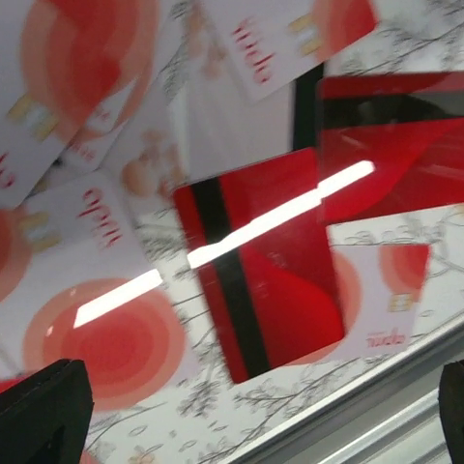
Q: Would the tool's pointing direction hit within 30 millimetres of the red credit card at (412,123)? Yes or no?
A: No.
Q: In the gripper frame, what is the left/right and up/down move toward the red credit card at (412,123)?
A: Right 5.6 centimetres; up 4.1 centimetres.
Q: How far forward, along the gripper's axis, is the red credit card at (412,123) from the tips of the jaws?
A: 9.3 centimetres.
